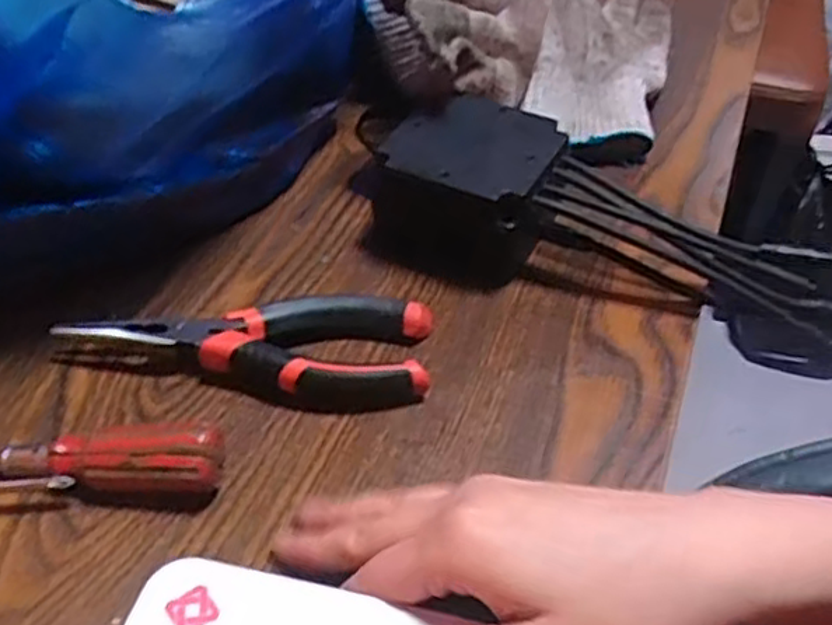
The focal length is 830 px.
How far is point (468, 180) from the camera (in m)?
0.396
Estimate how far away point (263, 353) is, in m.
0.351
